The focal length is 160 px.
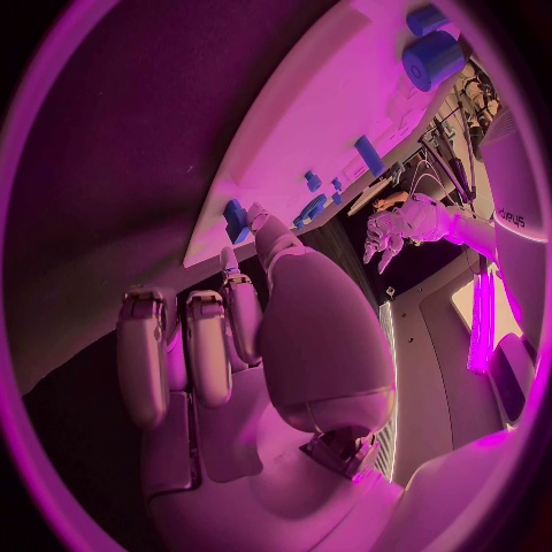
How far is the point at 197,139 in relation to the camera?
6.6 centimetres

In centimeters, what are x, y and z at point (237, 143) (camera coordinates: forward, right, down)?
(7.8, -2.0, -6.3)

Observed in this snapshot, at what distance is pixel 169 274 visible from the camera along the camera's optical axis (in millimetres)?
167

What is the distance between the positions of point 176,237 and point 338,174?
26.0cm

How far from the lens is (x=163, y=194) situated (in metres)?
0.080

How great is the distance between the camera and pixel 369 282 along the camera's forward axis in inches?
110.55

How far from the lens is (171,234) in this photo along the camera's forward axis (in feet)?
0.378

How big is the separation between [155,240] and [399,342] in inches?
105.27

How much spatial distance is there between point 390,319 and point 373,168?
3036 mm

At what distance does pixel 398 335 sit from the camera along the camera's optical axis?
1851 mm

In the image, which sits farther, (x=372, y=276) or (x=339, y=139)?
(x=372, y=276)

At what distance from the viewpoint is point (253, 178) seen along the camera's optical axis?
93 millimetres

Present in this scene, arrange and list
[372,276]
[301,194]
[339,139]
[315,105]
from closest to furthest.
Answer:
1. [315,105]
2. [339,139]
3. [301,194]
4. [372,276]

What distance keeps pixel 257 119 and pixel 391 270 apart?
3.506 m

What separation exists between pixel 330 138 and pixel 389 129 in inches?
7.26

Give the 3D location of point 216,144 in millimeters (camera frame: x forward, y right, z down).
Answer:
(77, -33, -63)

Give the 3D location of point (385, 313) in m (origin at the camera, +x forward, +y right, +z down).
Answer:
(2.507, 2.213, 0.583)

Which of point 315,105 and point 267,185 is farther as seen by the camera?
point 267,185

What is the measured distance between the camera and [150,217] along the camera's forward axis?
0.084 meters

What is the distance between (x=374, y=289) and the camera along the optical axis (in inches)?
109.73

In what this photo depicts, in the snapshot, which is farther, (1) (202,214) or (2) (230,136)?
(1) (202,214)

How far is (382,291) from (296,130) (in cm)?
349.8

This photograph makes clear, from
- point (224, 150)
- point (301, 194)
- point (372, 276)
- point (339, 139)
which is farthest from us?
point (372, 276)
